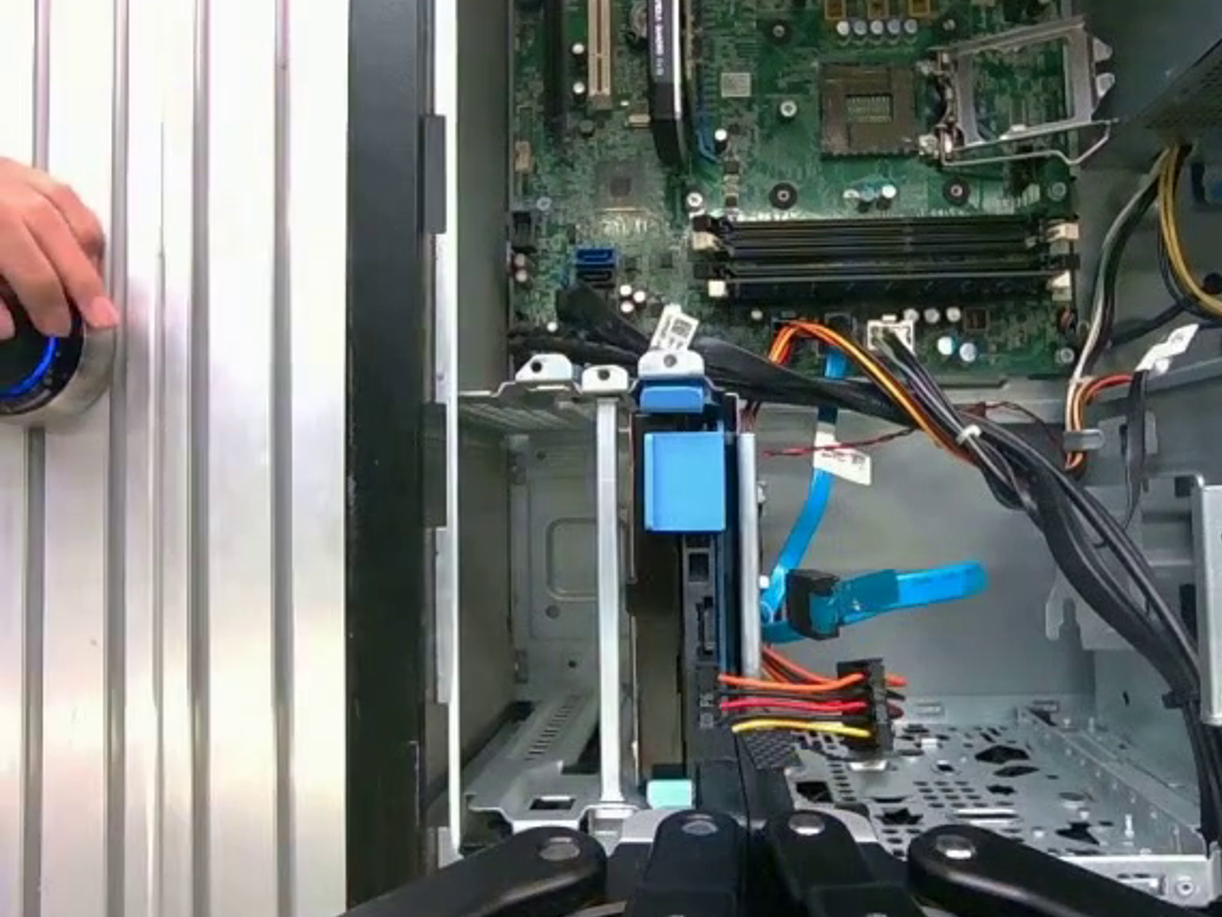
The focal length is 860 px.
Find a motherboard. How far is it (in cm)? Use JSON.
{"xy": [733, 125], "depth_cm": 37.4}
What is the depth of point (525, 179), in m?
0.38
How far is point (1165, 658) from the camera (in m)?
0.25
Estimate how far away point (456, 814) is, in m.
0.21
